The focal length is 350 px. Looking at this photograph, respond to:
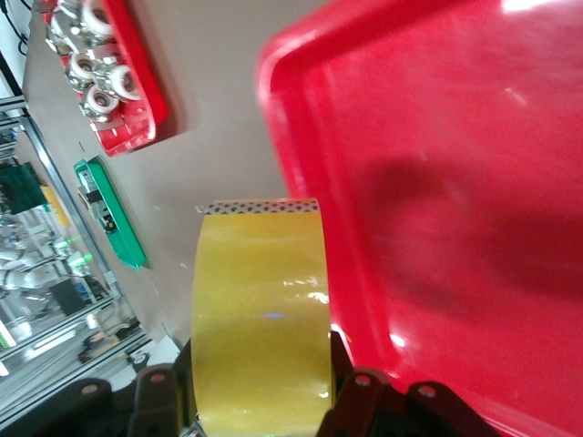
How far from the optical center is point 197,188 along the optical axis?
1.645ft

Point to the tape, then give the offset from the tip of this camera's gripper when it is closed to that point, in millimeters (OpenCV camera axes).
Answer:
[262,320], offset (0, -26, -44)

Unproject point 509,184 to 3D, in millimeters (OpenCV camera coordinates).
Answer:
(114, -19, 185)

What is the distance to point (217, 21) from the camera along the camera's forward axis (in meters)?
0.310

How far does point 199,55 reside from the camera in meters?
0.354

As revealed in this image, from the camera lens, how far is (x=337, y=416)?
9.1cm

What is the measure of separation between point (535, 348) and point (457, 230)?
0.281 ft

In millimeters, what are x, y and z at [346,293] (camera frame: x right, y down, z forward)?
(46, 64, 308)

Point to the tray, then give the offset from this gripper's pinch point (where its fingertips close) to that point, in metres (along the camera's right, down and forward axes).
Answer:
(438,181), offset (0.099, -0.083, 0.052)

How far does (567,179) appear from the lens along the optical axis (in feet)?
0.541

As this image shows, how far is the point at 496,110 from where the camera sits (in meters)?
0.175

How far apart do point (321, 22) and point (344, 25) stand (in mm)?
15

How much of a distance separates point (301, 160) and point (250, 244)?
5.90 inches

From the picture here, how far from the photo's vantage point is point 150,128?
0.445 meters

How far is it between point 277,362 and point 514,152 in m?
0.155

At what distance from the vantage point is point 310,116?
0.871 feet

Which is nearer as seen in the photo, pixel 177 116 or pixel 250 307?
pixel 250 307

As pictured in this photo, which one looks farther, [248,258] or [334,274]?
[334,274]

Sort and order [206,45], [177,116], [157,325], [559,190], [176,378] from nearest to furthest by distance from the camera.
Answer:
[176,378] → [559,190] → [206,45] → [177,116] → [157,325]
